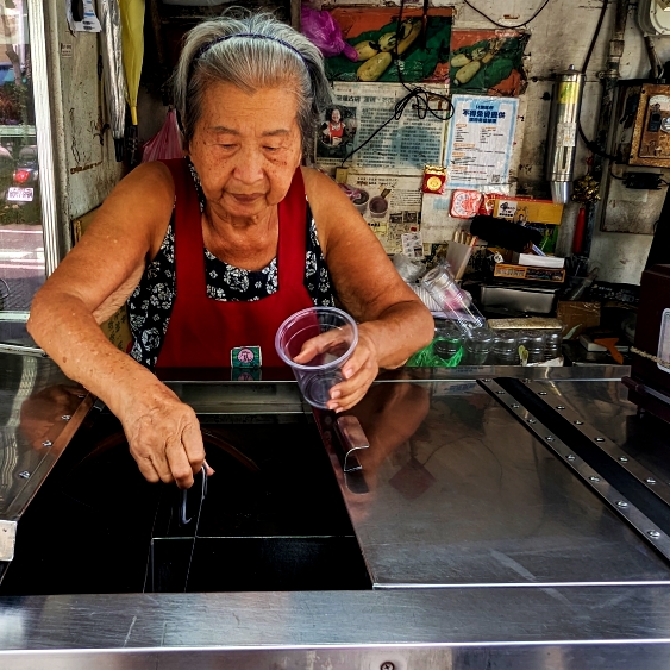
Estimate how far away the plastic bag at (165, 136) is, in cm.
393.8
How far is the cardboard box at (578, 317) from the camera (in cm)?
434.4
